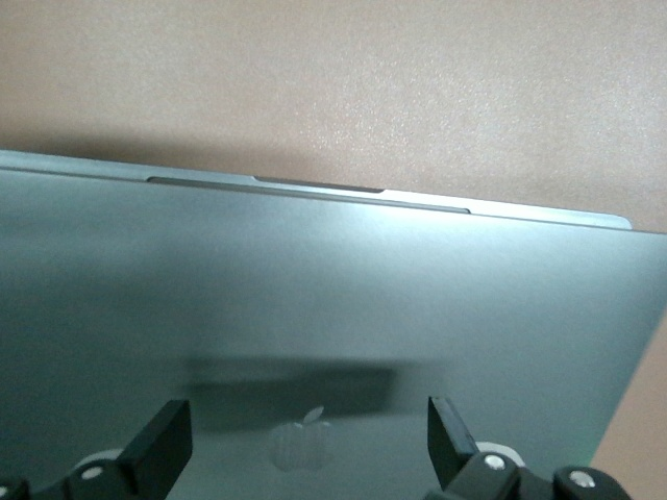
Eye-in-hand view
the logo width estimate:
3.2 centimeters
